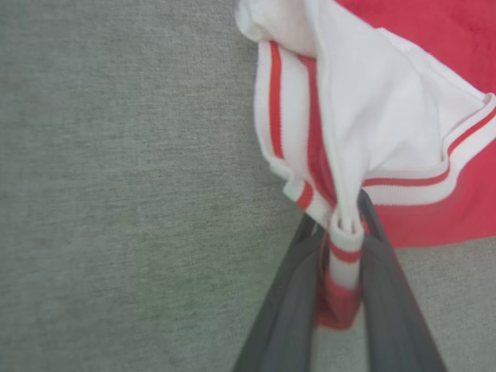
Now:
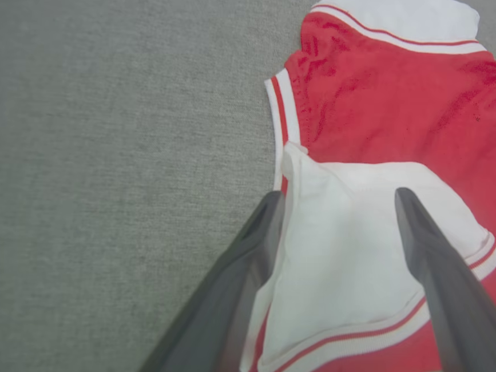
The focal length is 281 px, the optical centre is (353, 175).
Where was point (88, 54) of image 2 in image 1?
out of view
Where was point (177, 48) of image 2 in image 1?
[56, 71]
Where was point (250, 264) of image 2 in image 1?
on the gripper
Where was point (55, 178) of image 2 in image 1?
out of view
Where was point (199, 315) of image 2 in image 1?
on the gripper
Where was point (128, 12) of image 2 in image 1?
out of view
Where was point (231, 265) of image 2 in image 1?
on the gripper
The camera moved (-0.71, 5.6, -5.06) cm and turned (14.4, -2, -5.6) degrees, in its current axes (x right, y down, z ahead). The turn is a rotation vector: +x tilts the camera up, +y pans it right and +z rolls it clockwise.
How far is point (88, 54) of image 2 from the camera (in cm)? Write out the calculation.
In image 1: out of view, so can't triangulate
Estimated depth ≈ 16.2 cm
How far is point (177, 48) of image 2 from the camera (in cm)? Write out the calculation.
In image 1: (56, 71)
Lens distortion: too large to triangulate
Estimated depth ≈ 18.0 cm
